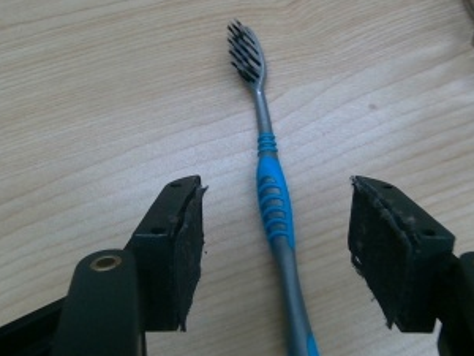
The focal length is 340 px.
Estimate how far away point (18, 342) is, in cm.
6.3
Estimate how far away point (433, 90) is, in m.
0.157
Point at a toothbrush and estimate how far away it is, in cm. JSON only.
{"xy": [248, 60], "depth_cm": 16.0}
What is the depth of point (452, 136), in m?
0.150
